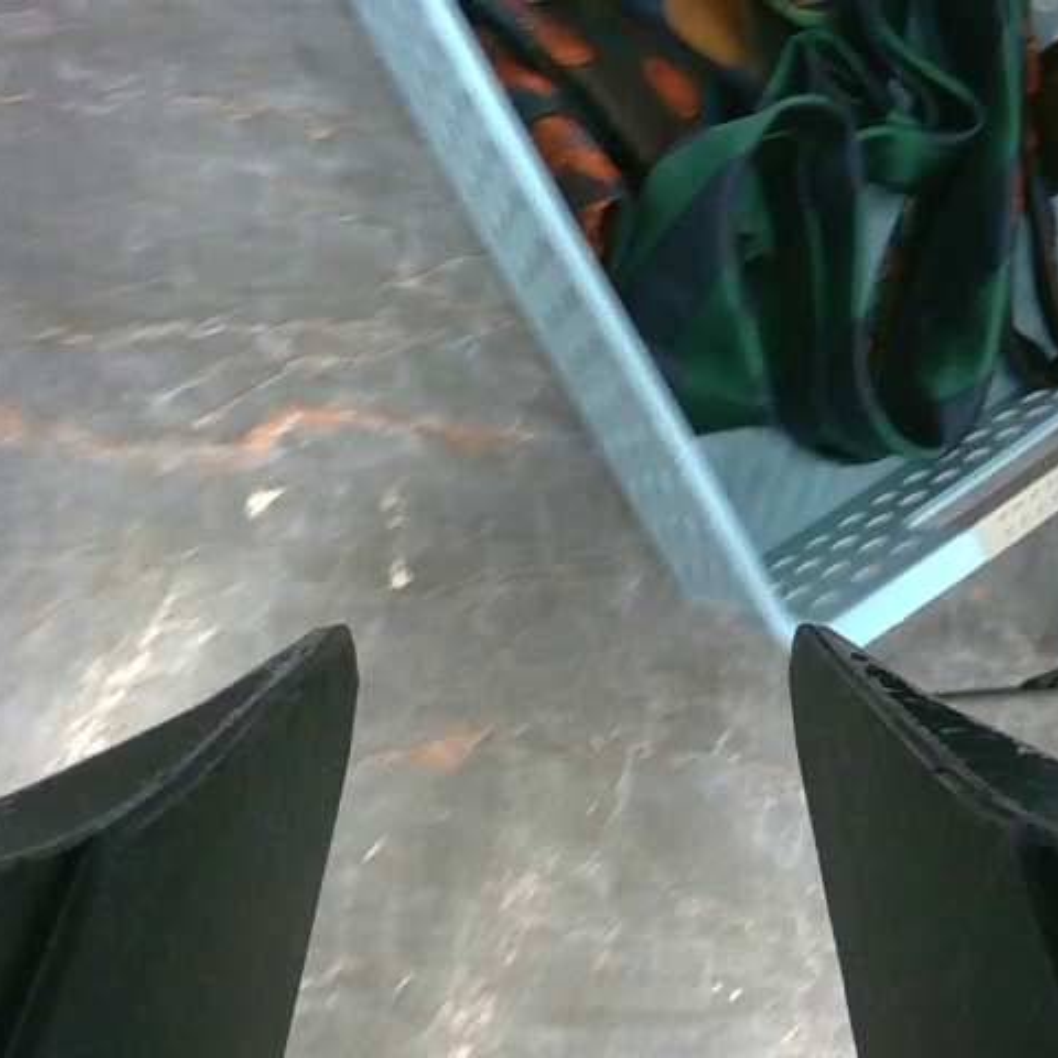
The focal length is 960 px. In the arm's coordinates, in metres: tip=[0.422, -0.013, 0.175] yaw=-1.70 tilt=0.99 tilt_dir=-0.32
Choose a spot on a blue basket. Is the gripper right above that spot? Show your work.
Blue basket: pixel (812, 541)
Going straight down, the gripper lands at: (439, 629)
Offset right in the image ≈ 0.120 m
Offset up in the image ≈ 0.028 m
Image right, in the arm's axes = (cos(yaw), sin(yaw)) = (cos(-1.70), sin(-1.70)) = (-0.129, -0.992)
Image up, in the arm's axes = (-sin(yaw), cos(yaw)) = (0.992, -0.129)
Move = offset right × image right + offset up × image up = 0.120 × (-0.129, -0.992) + 0.028 × (0.992, -0.129) = (0.012, -0.123) m
Goal = tip + move = (0.422, -0.013) + (0.012, -0.123) = (0.434, -0.136) m
Length of the move = √(0.012² + (-0.123)²) = 0.124 m
Lined up (within 0.02 m)? 0.124 ≥ 0.02, so no
